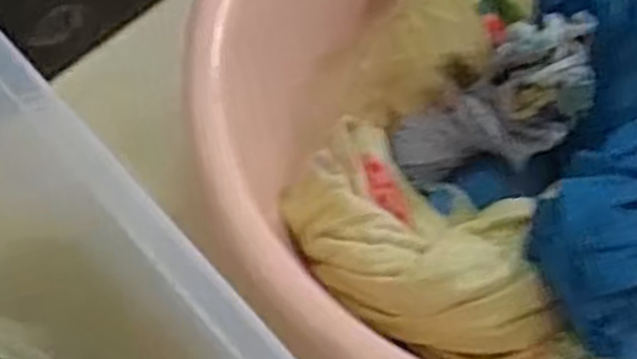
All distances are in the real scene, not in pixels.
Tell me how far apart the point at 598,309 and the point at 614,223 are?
0.185 ft

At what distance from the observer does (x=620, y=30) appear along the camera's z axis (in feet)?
2.197

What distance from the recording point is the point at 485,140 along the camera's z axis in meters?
0.678

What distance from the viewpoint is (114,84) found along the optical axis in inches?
34.11

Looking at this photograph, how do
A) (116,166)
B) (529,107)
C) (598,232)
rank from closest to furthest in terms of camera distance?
(116,166)
(598,232)
(529,107)

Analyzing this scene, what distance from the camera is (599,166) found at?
0.632m

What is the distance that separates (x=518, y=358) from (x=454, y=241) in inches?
3.56

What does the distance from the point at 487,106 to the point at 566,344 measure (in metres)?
0.176

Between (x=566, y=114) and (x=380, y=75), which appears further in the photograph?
(x=380, y=75)

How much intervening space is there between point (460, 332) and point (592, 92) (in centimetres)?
19.2

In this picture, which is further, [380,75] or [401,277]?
[380,75]

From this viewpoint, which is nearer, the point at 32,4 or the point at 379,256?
the point at 379,256

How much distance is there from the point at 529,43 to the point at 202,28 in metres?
0.226

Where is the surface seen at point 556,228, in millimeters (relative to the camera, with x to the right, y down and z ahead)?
(159, 33, 627)

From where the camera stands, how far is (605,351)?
594 mm

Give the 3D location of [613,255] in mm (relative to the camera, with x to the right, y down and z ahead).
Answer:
(188, 48, 596)

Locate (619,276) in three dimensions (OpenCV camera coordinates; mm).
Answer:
(191, 61, 595)

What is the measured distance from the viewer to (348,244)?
0.639m

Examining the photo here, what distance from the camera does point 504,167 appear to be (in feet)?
2.229

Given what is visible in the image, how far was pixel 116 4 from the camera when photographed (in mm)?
857

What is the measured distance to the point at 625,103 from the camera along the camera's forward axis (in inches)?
26.77

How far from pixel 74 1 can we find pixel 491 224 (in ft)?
1.332

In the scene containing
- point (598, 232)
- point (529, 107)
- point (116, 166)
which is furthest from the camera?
point (529, 107)
